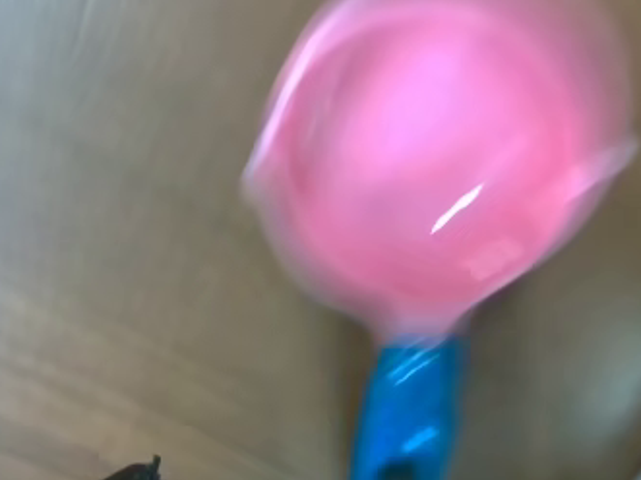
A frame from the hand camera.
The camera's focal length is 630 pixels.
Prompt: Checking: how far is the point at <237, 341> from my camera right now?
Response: 7.0 in

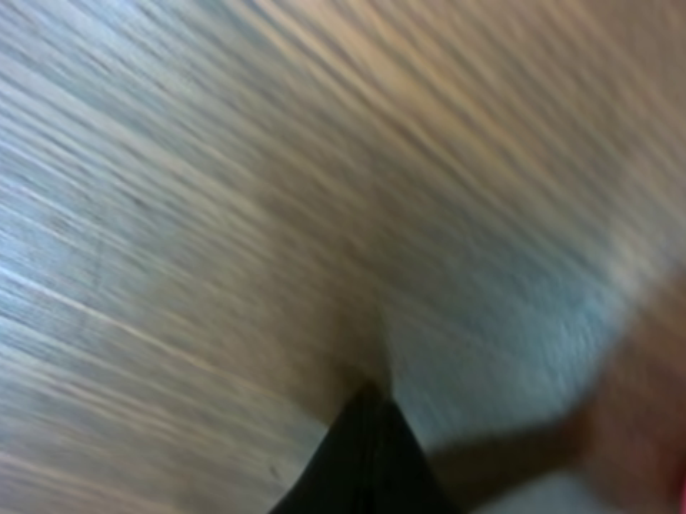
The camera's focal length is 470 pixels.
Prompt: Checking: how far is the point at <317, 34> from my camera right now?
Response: 2.9 in

